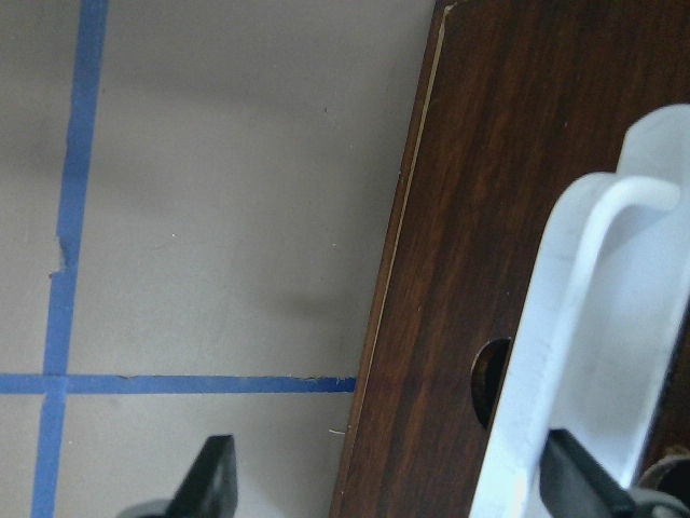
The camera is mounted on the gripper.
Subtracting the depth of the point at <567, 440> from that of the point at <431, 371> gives 0.10 m.
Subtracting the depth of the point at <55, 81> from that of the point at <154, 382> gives 0.05 m.
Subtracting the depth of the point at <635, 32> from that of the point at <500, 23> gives 0.06 m.
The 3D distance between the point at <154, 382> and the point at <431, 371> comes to 0.14 m.
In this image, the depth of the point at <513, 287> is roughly 0.20 m.
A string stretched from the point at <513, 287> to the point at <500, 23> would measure 0.12 m.
